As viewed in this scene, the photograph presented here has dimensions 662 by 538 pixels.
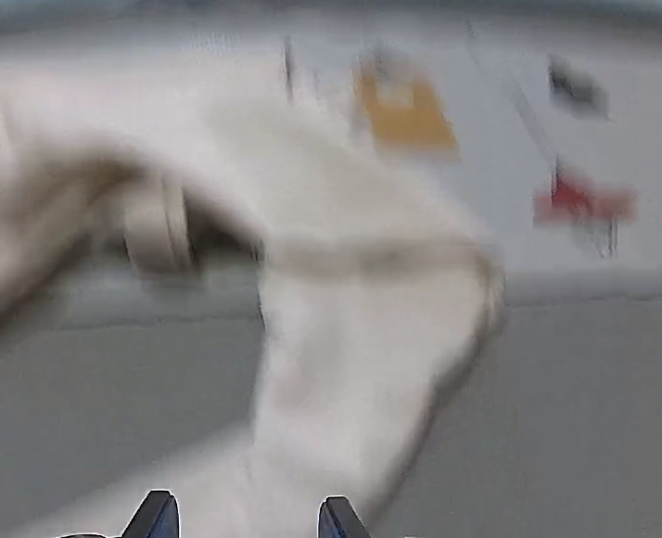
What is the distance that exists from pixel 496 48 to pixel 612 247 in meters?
0.265

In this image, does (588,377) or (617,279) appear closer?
(588,377)

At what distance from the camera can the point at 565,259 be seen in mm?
397

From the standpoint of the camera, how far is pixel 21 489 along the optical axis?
0.256 m

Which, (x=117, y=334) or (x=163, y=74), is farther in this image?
(x=163, y=74)

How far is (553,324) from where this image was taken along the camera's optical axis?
358mm

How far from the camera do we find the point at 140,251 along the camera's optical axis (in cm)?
33.7

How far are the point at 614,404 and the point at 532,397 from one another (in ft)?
0.148

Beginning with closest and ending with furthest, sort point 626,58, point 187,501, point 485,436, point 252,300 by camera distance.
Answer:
1. point 187,501
2. point 485,436
3. point 252,300
4. point 626,58

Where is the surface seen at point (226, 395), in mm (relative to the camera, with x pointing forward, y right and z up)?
(304, -46, -56)

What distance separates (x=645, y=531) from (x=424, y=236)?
0.181 metres

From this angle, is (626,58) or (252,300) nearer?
(252,300)

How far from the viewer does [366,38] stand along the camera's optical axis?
0.583 meters

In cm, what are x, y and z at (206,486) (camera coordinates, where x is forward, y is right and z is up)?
(26.8, -5.0, -8.7)

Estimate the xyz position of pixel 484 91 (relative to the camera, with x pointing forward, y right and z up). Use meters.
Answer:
(0.535, 0.124, 0.142)

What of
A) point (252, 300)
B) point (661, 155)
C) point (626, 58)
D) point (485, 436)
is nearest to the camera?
point (485, 436)

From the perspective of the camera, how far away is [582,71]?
1.930 ft

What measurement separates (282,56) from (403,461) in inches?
14.64

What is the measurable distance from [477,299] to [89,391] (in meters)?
0.191

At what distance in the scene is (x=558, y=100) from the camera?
21.24 inches

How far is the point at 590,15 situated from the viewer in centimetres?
70.1

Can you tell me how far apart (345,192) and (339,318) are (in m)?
0.079

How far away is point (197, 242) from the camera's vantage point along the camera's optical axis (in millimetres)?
358
